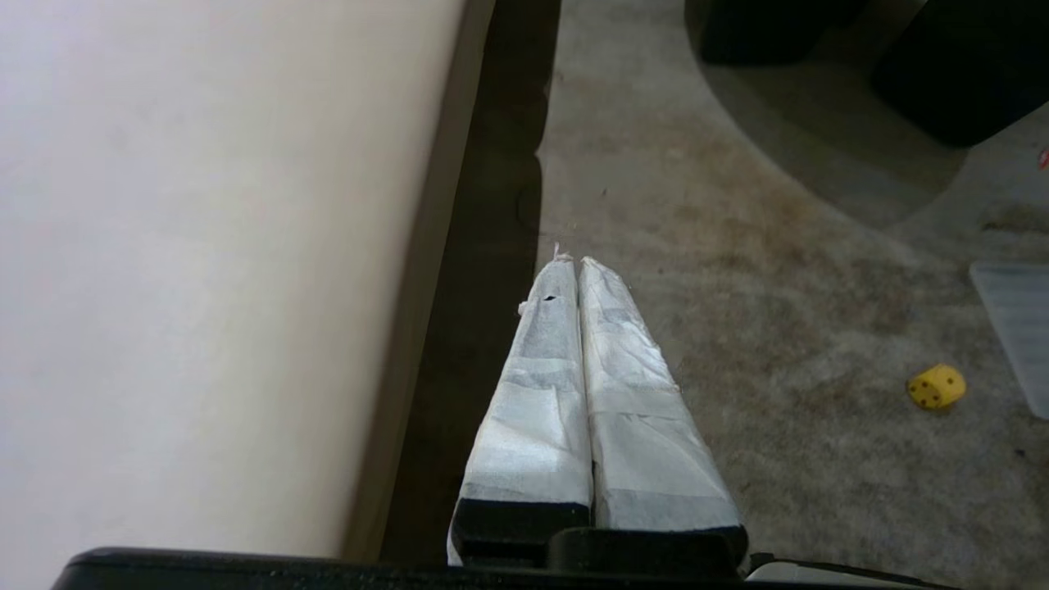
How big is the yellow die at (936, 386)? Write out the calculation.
True size ≈ 6.1 cm
Opposite edges: (927, 368), (948, 408)
Size in pixels = √((948 − 927)² + (408 − 368)²) = 45 px
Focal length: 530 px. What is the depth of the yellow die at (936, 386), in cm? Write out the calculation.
Distance = focal length × true size / size in pixels = 530 × 6.1 / 45 = 71.8 cm
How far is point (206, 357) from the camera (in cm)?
27.3
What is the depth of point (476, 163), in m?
0.907
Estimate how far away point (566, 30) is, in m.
1.087
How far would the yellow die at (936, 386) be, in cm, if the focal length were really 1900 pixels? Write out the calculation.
Distance = focal length × true size / size in pixels = 1900 × 6.1 / 45 = 257.6 cm
